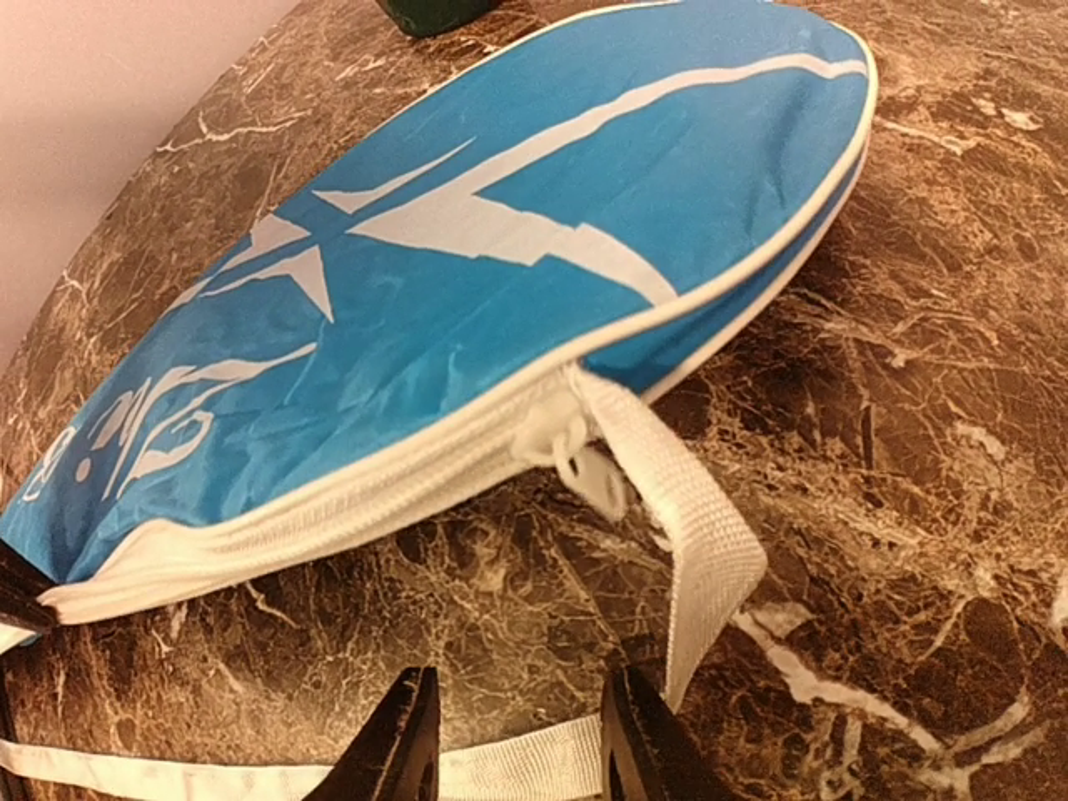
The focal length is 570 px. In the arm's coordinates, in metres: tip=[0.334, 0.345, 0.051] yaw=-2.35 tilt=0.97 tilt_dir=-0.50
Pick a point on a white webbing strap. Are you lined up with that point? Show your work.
White webbing strap: at (551, 763)
Spot straight below the gripper: (584, 685)
Gap right in the picture ≈ -0.009 m
Gap up in the picture ≈ -0.020 m
Picture right, in the arm's axes = (cos(yaw), sin(yaw)) = (cos(-2.35), sin(-2.35)) = (-0.703, -0.711)
Picture up, in the arm's axes = (-sin(yaw), cos(yaw)) = (0.711, -0.703)
Move = gap right * picture right + gap up * picture up = -0.009 * (-0.703, -0.711) + (-0.020) * (0.711, -0.703) = (-0.008, 0.020) m
Goal = tip + move = (0.334, 0.345) + (-0.008, 0.020) = (0.326, 0.365) m
Length of the move = sqrt((-0.008)^2 + 0.020^2) = 0.022 m
Lined up (within 0.02 m)? 0.022 >= 0.02, so no
